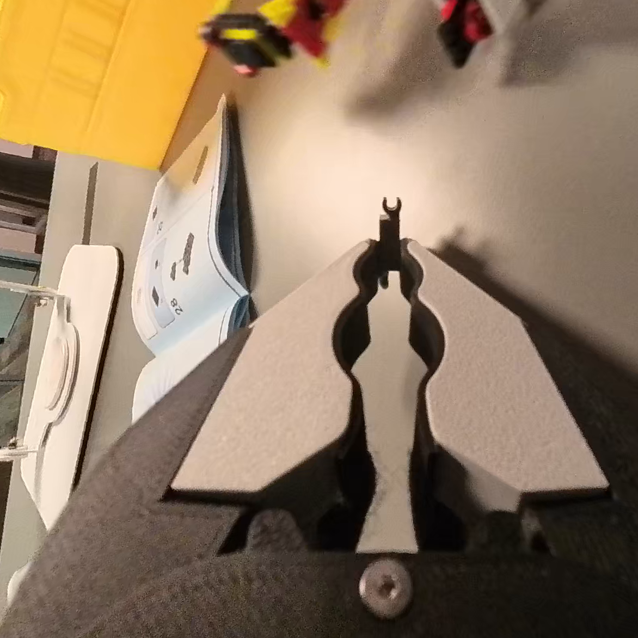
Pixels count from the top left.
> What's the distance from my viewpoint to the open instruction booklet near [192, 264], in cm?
24
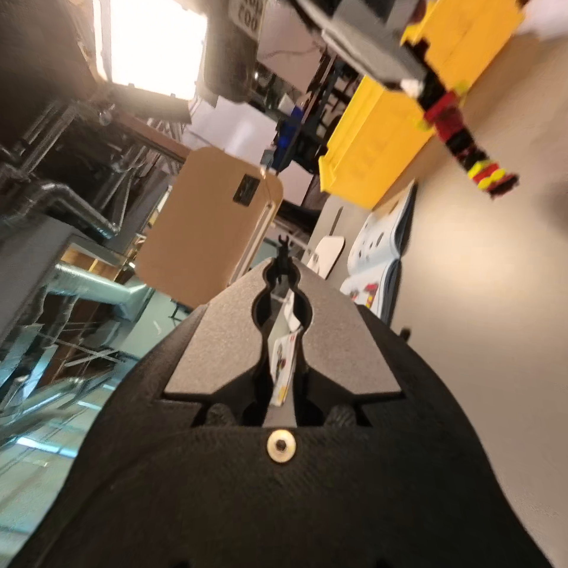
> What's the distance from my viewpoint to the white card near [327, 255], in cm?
53
